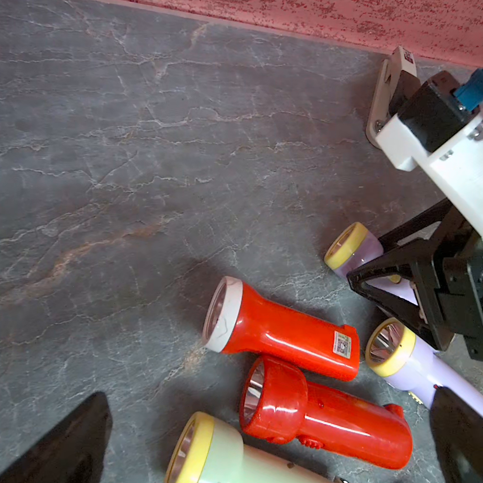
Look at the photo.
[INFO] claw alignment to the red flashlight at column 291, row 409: 1.3 cm to the right; 10.0 cm down
